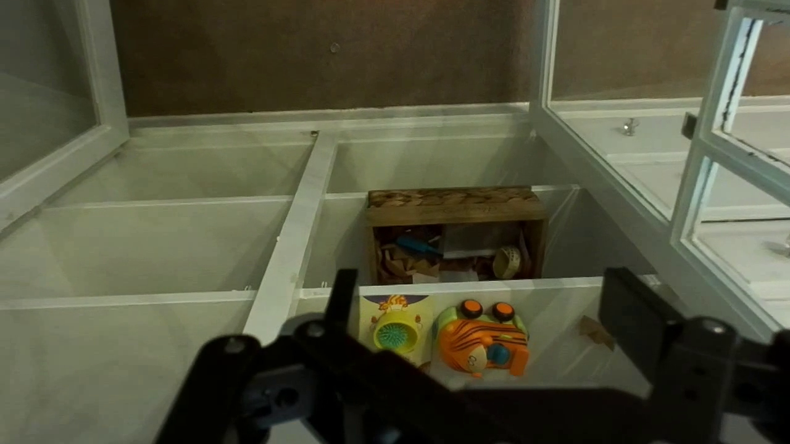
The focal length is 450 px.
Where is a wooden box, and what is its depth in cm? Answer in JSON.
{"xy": [495, 204], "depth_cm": 75.7}
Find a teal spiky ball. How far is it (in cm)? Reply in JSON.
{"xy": [393, 332], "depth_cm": 59.4}
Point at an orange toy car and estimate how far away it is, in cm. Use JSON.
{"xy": [484, 340], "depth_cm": 55.9}
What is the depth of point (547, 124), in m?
0.868
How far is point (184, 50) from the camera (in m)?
1.080
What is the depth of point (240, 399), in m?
0.092
